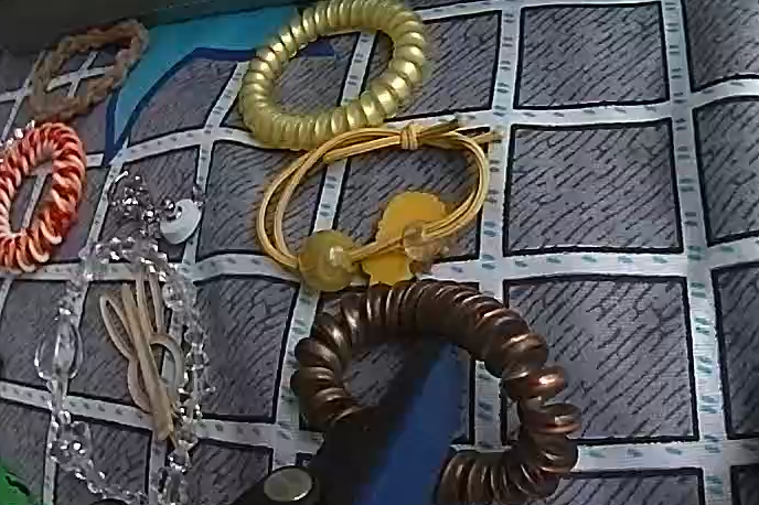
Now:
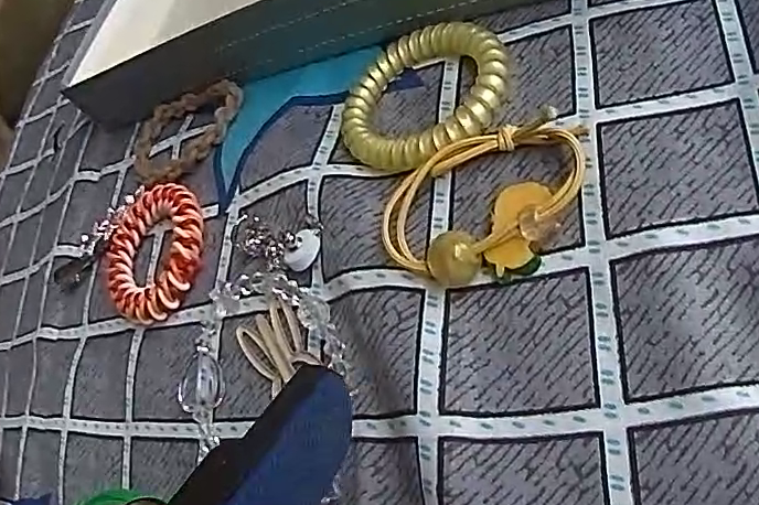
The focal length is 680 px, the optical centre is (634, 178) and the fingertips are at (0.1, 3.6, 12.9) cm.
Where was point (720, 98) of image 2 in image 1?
[651, 117]
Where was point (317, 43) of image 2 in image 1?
out of view
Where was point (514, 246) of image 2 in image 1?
[393, 262]
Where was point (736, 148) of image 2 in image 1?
[660, 175]
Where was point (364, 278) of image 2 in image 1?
[238, 262]
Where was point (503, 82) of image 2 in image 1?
[418, 68]
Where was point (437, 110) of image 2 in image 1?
[343, 85]
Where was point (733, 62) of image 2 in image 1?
[670, 77]
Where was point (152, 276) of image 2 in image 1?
[27, 222]
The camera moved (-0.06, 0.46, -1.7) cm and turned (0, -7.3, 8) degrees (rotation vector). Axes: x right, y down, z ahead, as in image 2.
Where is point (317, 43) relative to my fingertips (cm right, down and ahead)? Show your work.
Same point in image 1: out of view, so can't triangulate
Depth by eye ≈ 21.7 cm
Right of the camera ≈ -11.1 cm
Down from the camera ≈ -4.7 cm
From the fingertips = (right, down, depth) - fingertips = (-11.1, -4.7, 21.7) - (0.1, 3.6, 12.9) = (-11.2, -8.3, 8.8) cm
Between the fingers? no
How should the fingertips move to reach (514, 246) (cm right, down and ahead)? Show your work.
Same point in image 1: (393, 262)
Lens distortion: too large to triangulate
Depth by eye ≈ 16.3 cm
Right of the camera = (x - centre x) · depth / focal length = (514 - 634) · 16.3 / 680 = -2.9 cm
Down from the camera = (y - centre y) · depth / focal length = (246 - 178) · 16.3 / 680 = 1.6 cm
From the fingertips = (right, down, depth) - fingertips = (-2.9, 1.6, 16.3) - (0.1, 3.6, 12.9) = (-3.0, -2.0, 3.4) cm
Between the fingers? no
